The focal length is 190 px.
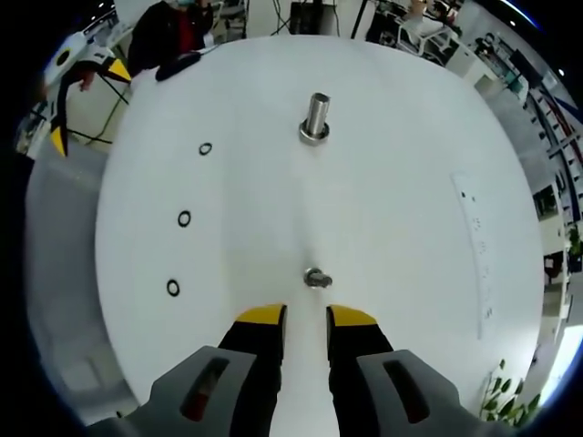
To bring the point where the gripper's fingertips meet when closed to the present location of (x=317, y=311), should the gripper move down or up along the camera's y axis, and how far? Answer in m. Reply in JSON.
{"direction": "down", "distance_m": 0.026}

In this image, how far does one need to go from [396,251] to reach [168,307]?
0.864 feet

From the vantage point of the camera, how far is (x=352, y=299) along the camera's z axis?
0.599 feet

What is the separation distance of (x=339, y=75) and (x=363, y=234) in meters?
0.286

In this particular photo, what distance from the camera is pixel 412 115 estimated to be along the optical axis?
26.0cm

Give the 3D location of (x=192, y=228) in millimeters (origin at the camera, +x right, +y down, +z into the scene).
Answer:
(-114, 6, 186)

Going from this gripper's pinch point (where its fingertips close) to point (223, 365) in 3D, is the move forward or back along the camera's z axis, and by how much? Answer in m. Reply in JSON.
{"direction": "back", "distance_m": 0.075}

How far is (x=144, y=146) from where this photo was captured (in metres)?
0.206

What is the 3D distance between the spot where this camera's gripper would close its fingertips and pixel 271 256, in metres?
0.075

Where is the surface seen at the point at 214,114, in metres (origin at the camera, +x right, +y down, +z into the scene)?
(-0.119, -0.154, 0.224)

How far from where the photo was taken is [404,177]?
223mm

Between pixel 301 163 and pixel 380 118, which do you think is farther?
pixel 380 118

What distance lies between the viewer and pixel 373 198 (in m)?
0.211

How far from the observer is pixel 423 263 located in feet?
0.649

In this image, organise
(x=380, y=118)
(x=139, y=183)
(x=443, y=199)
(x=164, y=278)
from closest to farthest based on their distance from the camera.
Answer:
(x=164, y=278)
(x=139, y=183)
(x=443, y=199)
(x=380, y=118)

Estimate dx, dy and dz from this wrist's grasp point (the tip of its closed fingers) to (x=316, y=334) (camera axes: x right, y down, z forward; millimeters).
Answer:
(14, 51, 46)

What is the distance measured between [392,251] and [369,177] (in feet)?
0.301

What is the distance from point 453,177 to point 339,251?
24.1 cm

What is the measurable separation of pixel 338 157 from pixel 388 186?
0.071m

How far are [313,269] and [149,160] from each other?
26.0cm

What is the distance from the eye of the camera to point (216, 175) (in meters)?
0.203

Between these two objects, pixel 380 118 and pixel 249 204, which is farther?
pixel 380 118

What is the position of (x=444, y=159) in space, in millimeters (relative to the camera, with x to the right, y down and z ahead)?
(245, -106, 243)

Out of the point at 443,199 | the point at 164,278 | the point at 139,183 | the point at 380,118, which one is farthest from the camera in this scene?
the point at 380,118

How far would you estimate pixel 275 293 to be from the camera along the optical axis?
0.179 meters

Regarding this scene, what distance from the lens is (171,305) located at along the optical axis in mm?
164

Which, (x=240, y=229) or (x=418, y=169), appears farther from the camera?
(x=418, y=169)
